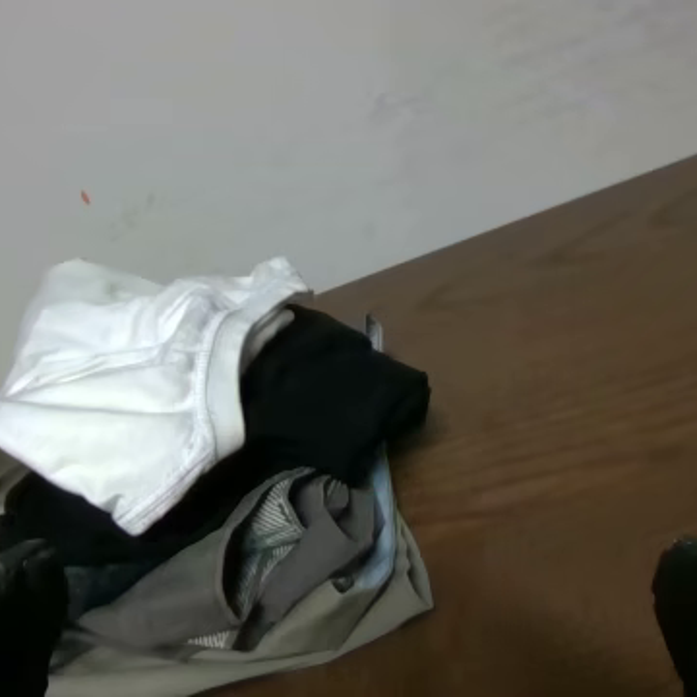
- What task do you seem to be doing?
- I seem to be handling or sorting a pile of clothes.
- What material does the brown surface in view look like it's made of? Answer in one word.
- Wood
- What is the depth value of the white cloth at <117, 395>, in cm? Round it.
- 29 centimeters
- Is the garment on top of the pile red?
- No, it's white.
